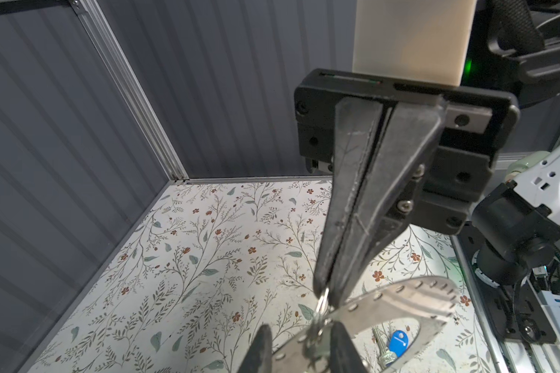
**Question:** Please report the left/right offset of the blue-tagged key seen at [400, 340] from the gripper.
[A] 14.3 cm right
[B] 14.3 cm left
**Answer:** A

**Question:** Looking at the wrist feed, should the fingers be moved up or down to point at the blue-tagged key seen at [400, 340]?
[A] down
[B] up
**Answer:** A

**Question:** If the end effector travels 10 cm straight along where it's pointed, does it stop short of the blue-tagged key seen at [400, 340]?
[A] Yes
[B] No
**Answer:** A

